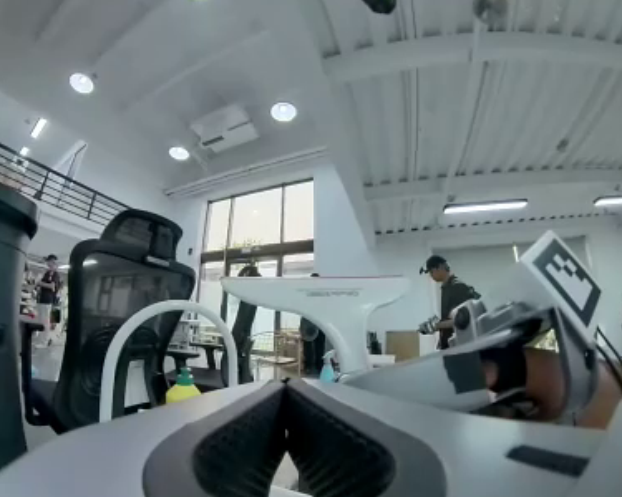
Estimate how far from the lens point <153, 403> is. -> 0.67 metres
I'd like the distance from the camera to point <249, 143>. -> 5.27 metres
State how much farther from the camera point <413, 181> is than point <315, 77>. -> 1.56 metres
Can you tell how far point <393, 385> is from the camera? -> 0.11 metres
